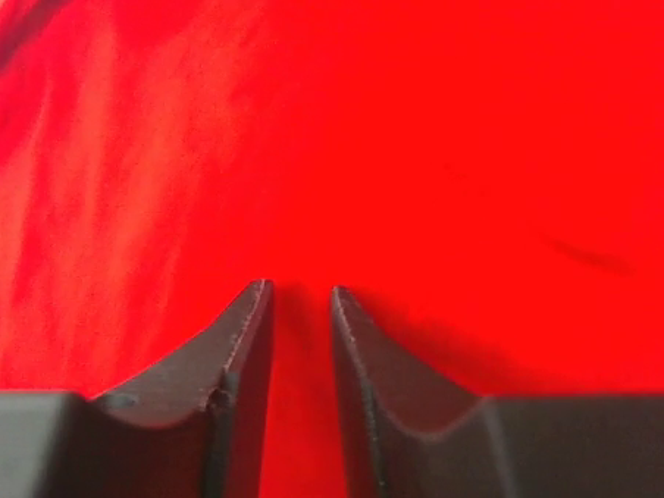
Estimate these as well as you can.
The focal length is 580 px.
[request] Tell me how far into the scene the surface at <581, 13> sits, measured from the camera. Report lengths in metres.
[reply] 0.135 m
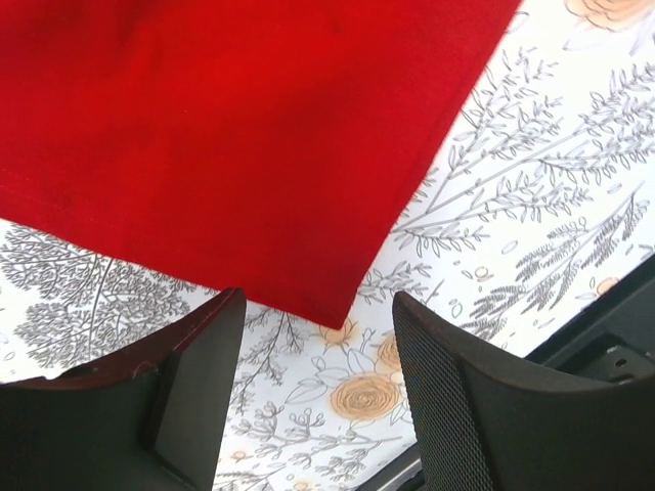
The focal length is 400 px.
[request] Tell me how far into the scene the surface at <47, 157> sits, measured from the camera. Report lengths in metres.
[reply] 0.144 m
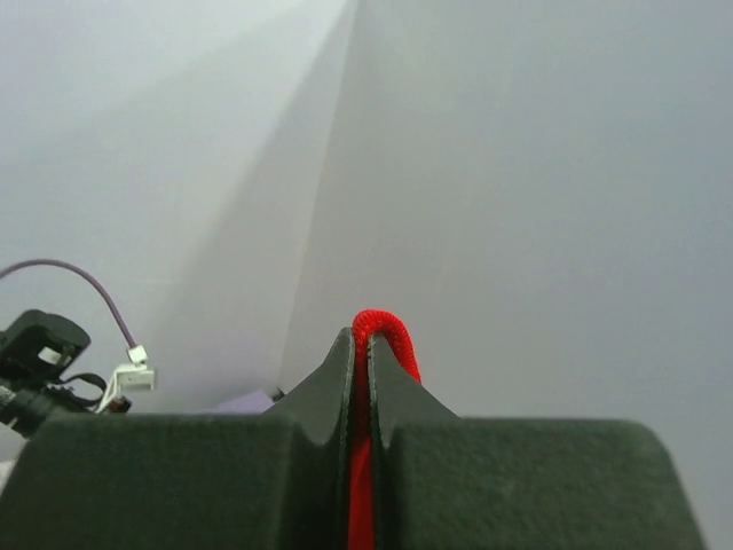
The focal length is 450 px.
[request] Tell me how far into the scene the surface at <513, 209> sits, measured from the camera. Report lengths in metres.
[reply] 0.645 m
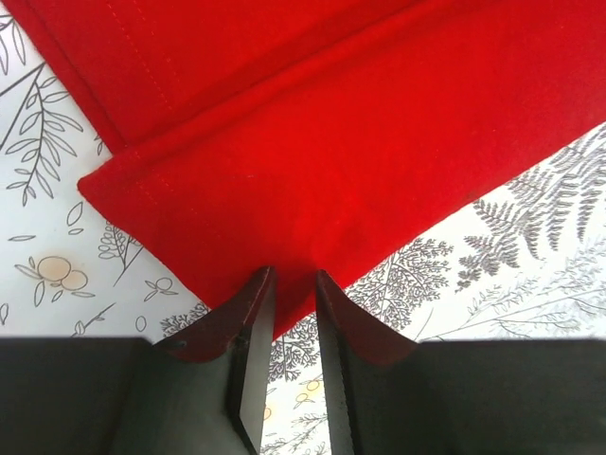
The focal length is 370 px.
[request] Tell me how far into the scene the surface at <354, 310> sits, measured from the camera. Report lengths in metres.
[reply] 0.098 m
